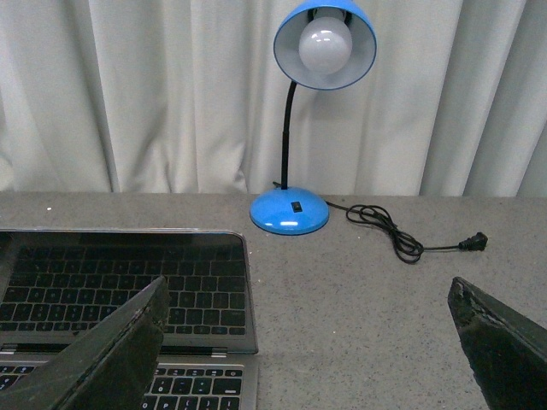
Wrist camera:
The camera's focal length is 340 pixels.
> Let me know the depth of the blue desk lamp at (290,212). [cm]
about 56.9 cm
> Let me know the depth of pixel (263,34). [cm]
about 54.2 cm
> Let me know the depth of pixel (402,49). [cm]
about 54.8 cm
> Let me know the depth of pixel (264,303). [cm]
about 42.6 cm
